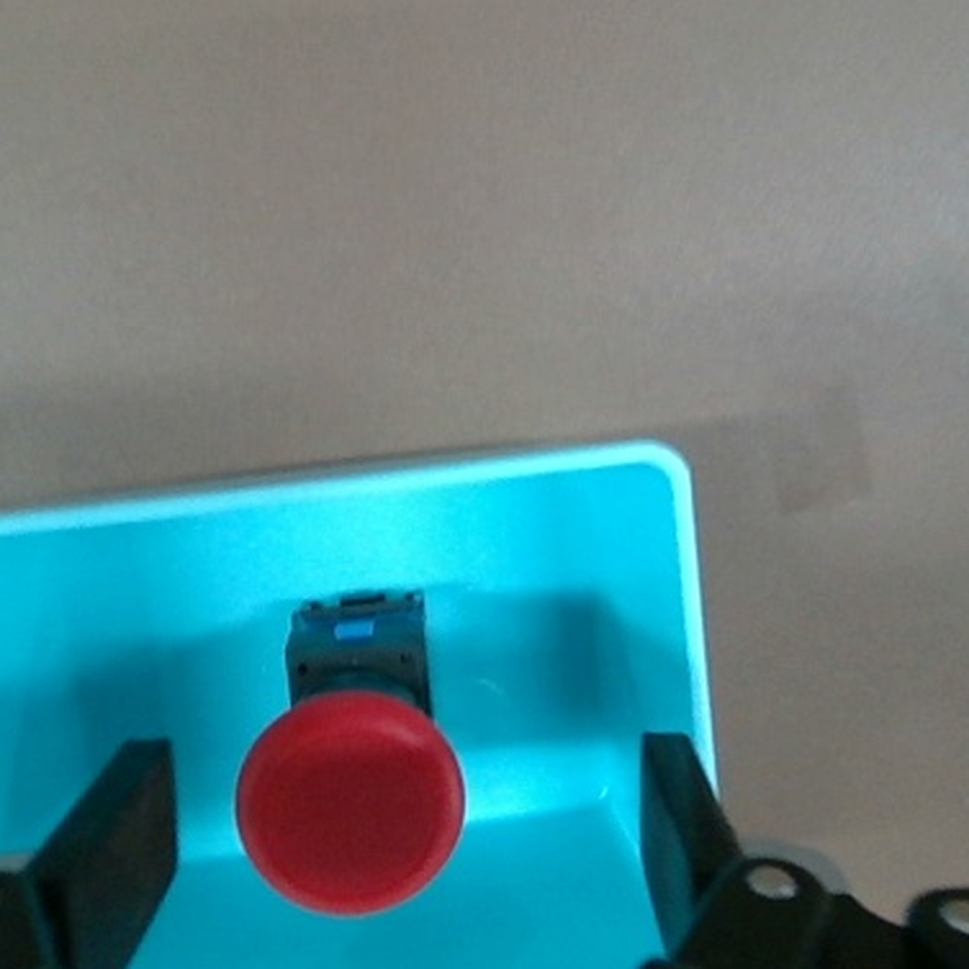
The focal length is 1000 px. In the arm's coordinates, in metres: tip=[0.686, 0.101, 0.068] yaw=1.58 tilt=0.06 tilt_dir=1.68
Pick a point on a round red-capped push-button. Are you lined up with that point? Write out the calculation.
Round red-capped push-button: at (348, 787)
Spot straight below the gripper: (410, 775)
Gap right in the picture ≈ -0.010 m
Gap up in the picture ≈ 0.000 m
Picture right, in the arm's axes = (cos(yaw), sin(yaw)) = (cos(1.58), sin(1.58)) = (-0.009, 1.000)
Picture up, in the arm's axes = (-sin(yaw), cos(yaw)) = (-1.000, -0.009)
Move = gap right × picture right + gap up × picture up = -0.010 × (-0.009, 1.000) + 0.000 × (-1.000, -0.009) = (0.000, -0.010) m
New position = tip + move = (0.686, 0.101) + (0.000, -0.010) = (0.686, 0.091) m
Length of the move = √(0.000² + (-0.010)²) = 0.010 m
Lined up (within 0.02 m)? 0.010 < 0.02, so yes
